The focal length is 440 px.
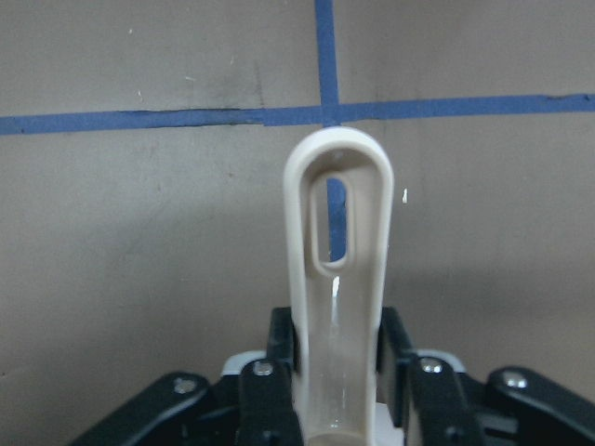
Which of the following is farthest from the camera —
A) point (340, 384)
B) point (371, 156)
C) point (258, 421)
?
point (340, 384)

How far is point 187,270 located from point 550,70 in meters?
0.234

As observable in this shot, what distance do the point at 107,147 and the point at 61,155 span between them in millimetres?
26

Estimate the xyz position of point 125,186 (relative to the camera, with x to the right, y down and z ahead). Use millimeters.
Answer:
(-100, -20, 241)

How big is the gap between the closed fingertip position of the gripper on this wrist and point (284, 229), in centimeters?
9.4

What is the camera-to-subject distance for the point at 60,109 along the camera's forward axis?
23.9 cm

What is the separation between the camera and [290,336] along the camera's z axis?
13.1 cm

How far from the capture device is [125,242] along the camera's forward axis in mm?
242

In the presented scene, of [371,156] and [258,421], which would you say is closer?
[258,421]

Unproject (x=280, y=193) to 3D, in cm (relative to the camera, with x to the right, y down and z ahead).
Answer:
(-1.4, -1.6, 24.3)

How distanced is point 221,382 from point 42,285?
7.18 inches

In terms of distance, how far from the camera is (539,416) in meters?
0.093

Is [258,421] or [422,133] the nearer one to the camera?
[258,421]

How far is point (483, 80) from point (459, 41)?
26 mm

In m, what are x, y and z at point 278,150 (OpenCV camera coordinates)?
(-0.015, -0.040, 0.242)

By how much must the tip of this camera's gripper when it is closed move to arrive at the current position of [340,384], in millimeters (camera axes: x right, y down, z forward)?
(2, 23, 7)

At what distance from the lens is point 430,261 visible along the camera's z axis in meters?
0.246

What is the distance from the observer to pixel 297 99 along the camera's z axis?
0.792 ft

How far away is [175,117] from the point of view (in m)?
0.240

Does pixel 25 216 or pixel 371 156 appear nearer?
pixel 371 156

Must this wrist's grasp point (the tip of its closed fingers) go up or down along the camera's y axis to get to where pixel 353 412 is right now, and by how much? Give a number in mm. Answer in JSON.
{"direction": "down", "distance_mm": 36}

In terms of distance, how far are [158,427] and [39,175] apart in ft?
0.664

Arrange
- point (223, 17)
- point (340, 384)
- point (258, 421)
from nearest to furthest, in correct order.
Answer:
point (258, 421) < point (340, 384) < point (223, 17)

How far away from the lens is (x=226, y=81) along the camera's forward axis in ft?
0.789

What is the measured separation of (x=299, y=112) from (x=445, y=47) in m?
0.089

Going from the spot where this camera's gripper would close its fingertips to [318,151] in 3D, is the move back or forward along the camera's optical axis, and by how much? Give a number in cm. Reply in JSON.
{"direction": "back", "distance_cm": 3.6}

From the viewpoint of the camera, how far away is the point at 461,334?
248 millimetres
